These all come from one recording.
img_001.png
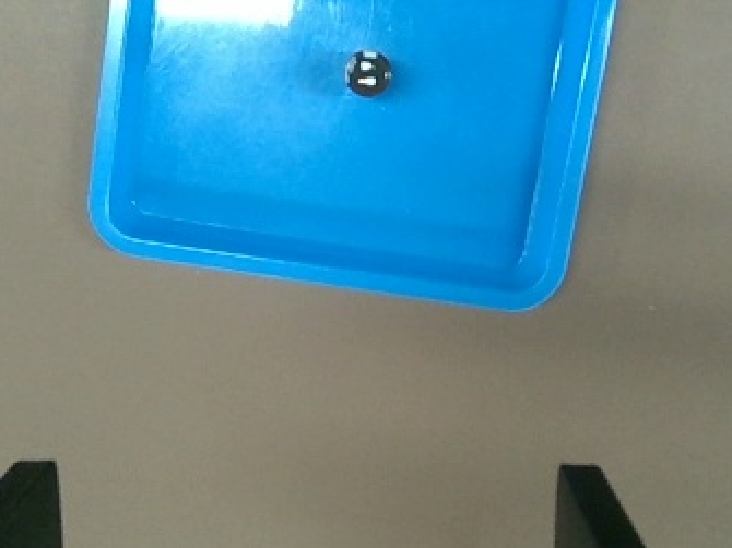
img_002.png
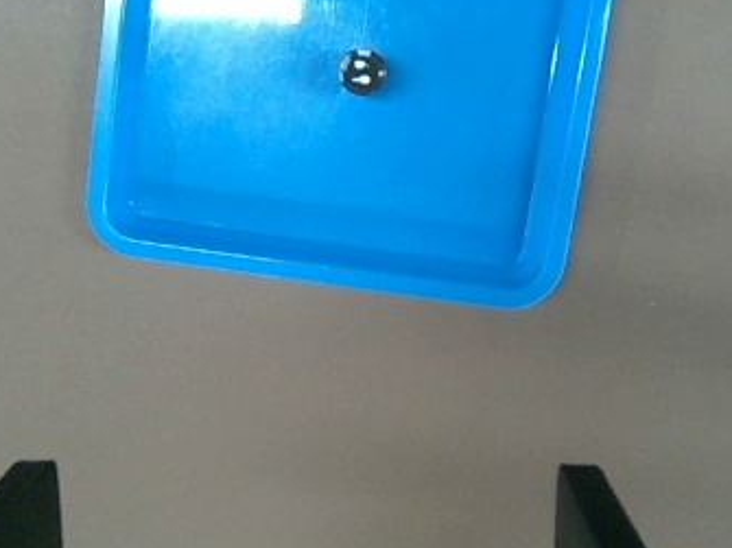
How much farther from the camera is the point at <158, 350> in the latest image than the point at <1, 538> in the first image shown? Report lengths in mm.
502 millimeters
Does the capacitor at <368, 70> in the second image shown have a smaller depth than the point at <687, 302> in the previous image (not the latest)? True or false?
true
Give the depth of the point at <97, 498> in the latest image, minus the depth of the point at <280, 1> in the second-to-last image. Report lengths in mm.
88 millimeters
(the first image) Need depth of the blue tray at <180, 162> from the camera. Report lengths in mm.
598 millimeters
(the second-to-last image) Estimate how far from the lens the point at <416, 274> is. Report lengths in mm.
605 millimeters
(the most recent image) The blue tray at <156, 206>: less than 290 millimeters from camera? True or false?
false
